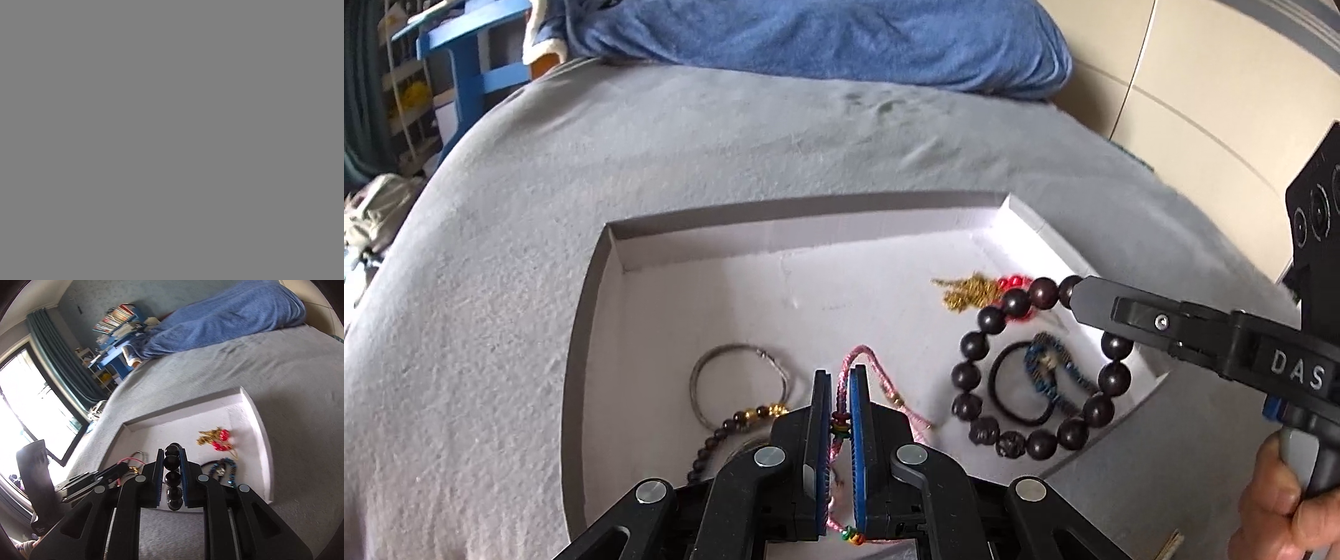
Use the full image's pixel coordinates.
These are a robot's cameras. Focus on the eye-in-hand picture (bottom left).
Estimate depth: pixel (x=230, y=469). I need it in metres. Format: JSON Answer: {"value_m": 0.148}
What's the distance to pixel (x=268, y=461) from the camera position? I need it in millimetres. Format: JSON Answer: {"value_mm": 107}
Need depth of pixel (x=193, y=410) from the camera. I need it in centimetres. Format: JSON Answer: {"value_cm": 25.4}
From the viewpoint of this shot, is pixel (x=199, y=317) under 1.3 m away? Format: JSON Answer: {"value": true}
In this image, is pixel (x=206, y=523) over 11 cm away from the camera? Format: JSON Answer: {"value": false}
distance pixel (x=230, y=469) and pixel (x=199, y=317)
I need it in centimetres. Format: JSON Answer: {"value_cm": 98.7}
